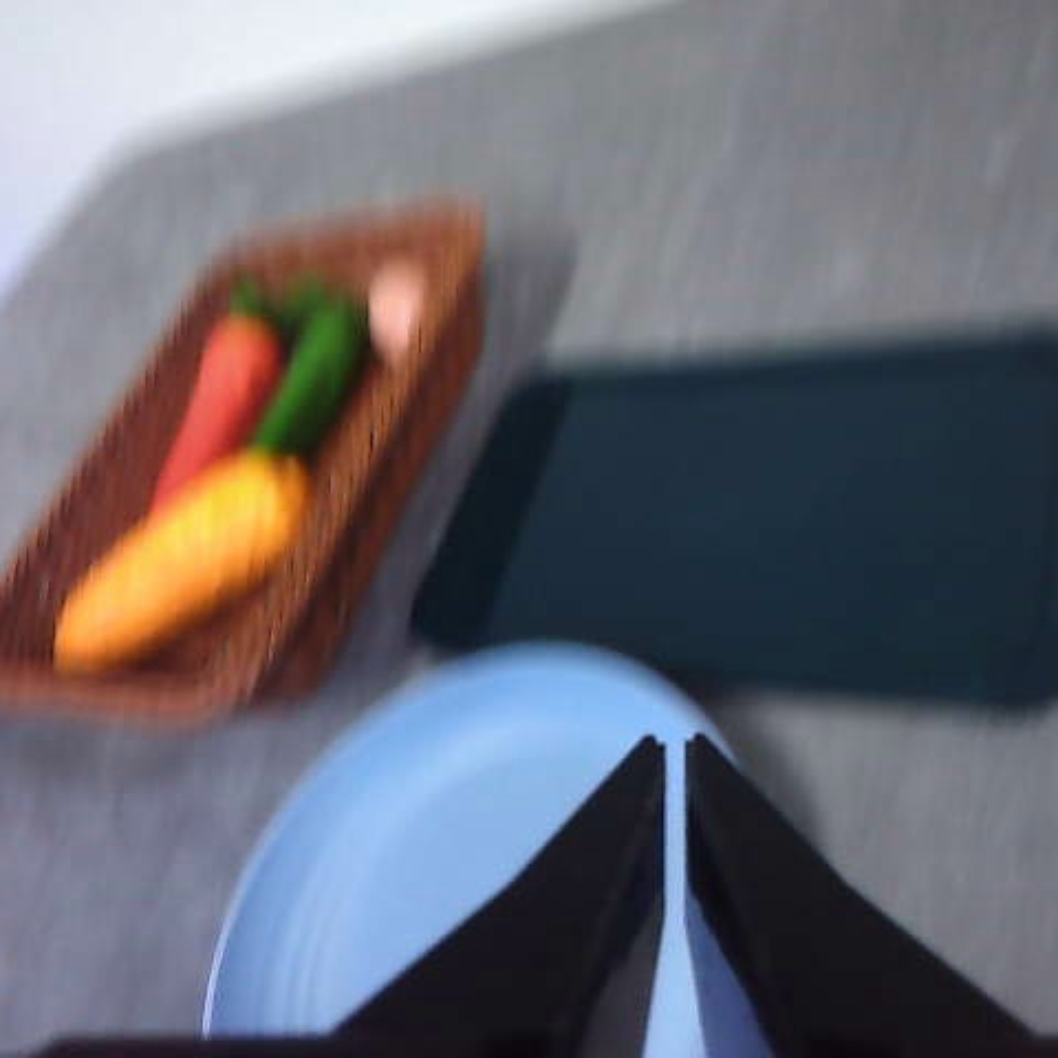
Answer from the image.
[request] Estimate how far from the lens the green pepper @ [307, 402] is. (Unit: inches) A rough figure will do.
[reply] The green pepper @ [307, 402] sits about 19 inches away.
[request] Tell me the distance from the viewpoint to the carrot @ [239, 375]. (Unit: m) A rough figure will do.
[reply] 0.52 meters, roughly.
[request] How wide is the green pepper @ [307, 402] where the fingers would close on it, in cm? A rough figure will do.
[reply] 3 centimeters, roughly.
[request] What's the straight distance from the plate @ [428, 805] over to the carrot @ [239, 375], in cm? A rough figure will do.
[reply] 27 centimeters
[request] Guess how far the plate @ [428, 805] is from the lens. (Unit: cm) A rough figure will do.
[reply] Estimated at 37 centimeters.
